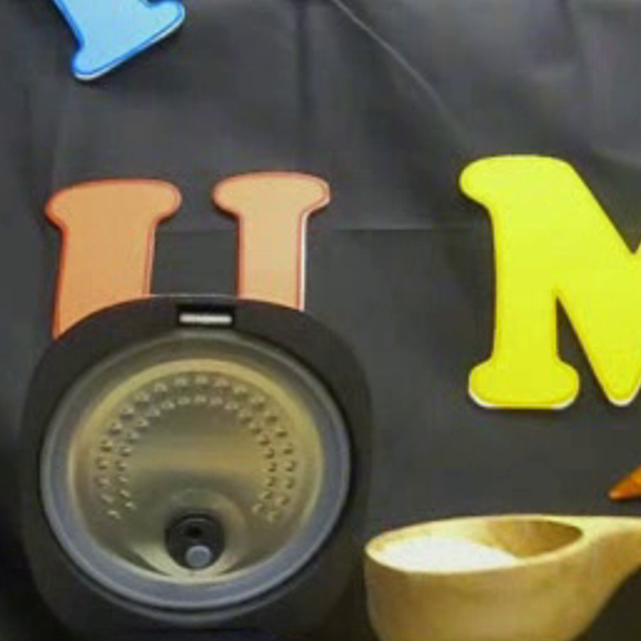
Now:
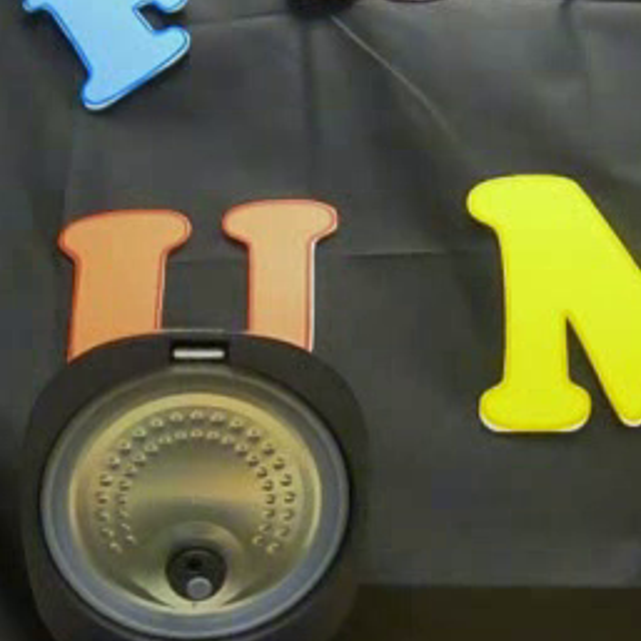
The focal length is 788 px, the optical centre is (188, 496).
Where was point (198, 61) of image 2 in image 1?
[191, 33]
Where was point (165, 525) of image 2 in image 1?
[165, 492]
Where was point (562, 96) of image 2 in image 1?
[556, 79]
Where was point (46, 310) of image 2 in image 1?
[32, 278]
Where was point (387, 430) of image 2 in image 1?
[381, 402]
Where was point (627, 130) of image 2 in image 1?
[619, 116]
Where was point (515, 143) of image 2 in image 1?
[508, 124]
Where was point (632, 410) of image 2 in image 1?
[619, 389]
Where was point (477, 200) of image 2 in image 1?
[470, 179]
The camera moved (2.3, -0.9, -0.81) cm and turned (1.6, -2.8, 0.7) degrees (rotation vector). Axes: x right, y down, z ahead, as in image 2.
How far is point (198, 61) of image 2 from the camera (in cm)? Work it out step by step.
Match in image 1: (191, 33)
Lens distortion: too large to triangulate
Estimated depth ≈ 80.2 cm
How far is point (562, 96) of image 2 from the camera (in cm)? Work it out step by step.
Match in image 1: (556, 79)
Lens distortion: too large to triangulate
Estimated depth ≈ 64.2 cm
